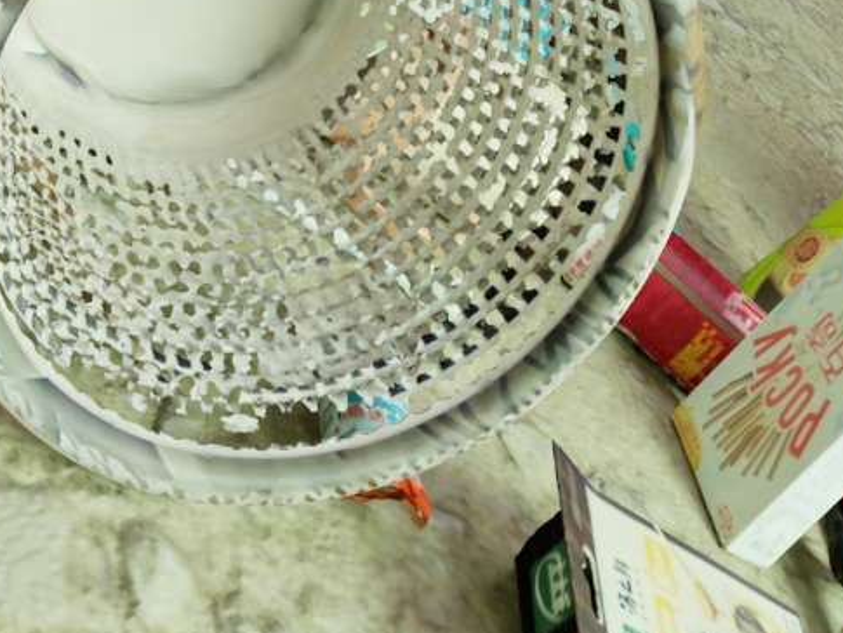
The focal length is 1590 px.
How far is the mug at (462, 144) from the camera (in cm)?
71.9
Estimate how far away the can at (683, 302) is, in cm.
76.8
